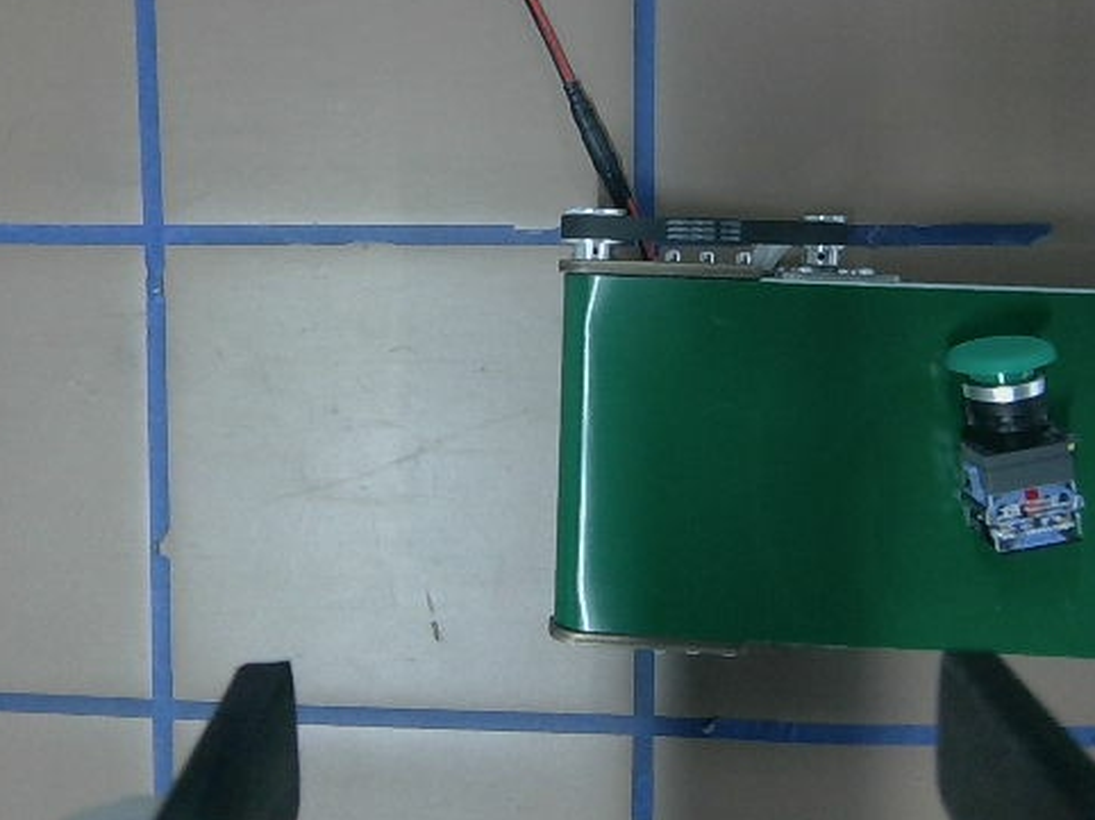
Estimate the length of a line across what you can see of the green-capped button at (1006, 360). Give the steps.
Physical size ~ 4.1 cm
Edges: (946, 360), (1055, 360)
Apparent size = 1055 - 946 = 109 px
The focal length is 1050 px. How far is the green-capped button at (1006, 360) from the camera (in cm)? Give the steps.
Depth = focal length * physical size / apparent size = 1050 * 4.1 / 109 = 39.5 cm
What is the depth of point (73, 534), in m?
0.527
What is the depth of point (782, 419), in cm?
42.7
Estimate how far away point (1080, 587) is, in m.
0.425
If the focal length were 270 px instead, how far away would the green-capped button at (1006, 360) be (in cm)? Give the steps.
Depth = focal length * physical size / apparent size = 270 * 4.1 / 109 = 10.2 cm
